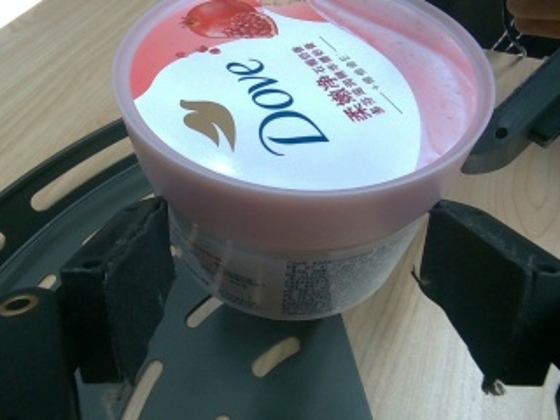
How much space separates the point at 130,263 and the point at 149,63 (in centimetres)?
4.4

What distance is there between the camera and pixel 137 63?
0.272 feet

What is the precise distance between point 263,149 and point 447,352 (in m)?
0.15

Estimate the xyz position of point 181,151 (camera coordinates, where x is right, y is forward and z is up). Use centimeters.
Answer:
(-1.8, 7.0, 1.1)

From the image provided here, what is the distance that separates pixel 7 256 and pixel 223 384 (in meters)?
0.14

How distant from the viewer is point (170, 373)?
17.3 cm

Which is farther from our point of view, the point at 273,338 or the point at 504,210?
the point at 504,210

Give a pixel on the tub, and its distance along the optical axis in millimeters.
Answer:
[303,132], 73 millimeters

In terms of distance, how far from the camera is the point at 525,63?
0.954ft

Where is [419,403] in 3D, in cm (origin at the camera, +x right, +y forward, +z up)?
(6.0, 16.5, -8.3)

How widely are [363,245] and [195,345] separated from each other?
0.423 ft

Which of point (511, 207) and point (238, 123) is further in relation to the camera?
point (511, 207)

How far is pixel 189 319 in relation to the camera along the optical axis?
0.19m

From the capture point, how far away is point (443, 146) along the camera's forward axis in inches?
2.91

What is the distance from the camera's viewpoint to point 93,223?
0.722 feet

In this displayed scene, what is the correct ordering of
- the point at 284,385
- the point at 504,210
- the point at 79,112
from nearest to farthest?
the point at 284,385 < the point at 504,210 < the point at 79,112

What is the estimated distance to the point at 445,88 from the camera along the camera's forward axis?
0.08 m

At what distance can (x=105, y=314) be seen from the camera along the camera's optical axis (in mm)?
64
